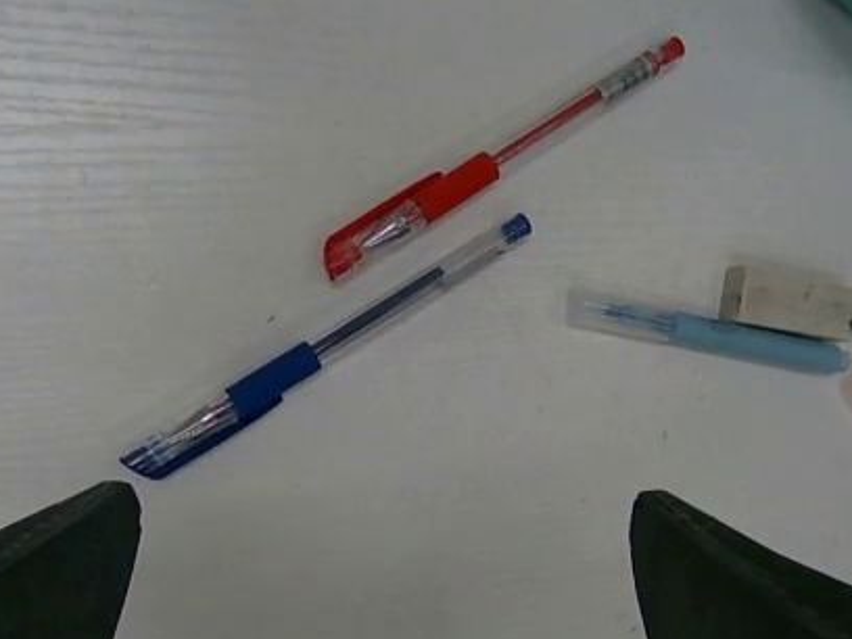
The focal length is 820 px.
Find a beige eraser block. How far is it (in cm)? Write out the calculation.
Location: (790, 295)
Opposite edges: (784, 330), (796, 269)
Span in the image = sqrt((796 - 784)**2 + (330 - 269)**2) = 62 px
Actual span ~ 2.3 cm
Distance from the camera = focal length * actual span / span in the image = 820 * 2.3 / 62 = 30.4 cm
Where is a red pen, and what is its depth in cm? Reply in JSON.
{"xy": [502, 157], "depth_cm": 26.6}
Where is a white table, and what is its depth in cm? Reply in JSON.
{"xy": [65, 107], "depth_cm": 23.2}
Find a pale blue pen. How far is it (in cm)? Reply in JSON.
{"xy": [711, 335], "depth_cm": 29.1}
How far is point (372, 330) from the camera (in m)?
0.264
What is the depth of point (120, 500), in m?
0.143
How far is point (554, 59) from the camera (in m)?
0.273
